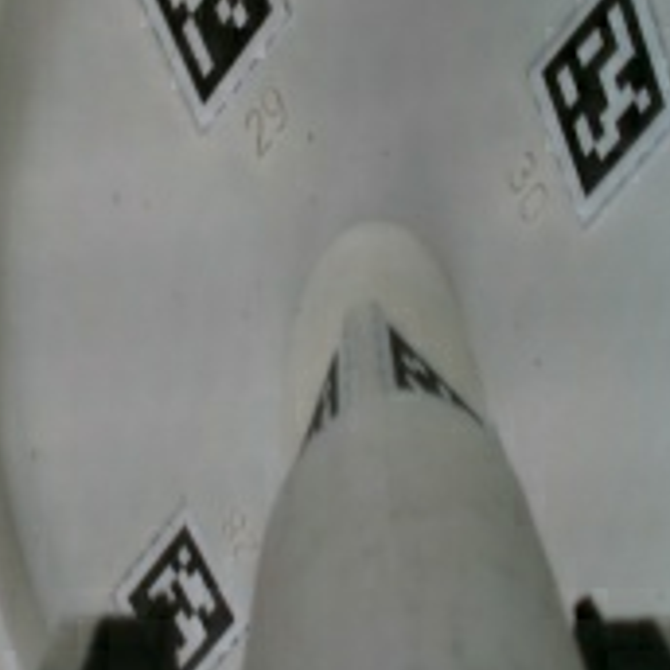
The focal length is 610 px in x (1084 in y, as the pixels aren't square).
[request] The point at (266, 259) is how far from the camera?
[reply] 14.3 cm
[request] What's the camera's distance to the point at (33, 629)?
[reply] 15.6 cm
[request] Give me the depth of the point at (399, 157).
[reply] 13.9 cm
